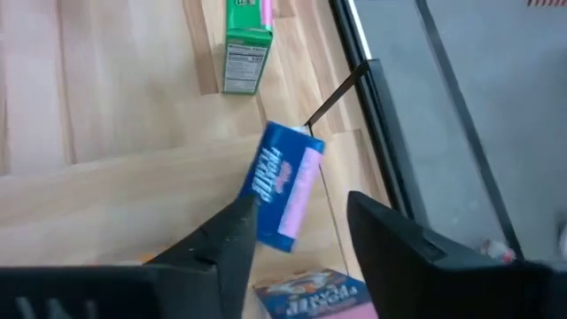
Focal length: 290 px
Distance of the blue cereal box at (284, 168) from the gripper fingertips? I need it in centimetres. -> 6.7
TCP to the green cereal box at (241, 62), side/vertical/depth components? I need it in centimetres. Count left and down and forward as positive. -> 5.1, -4.4, 20.6
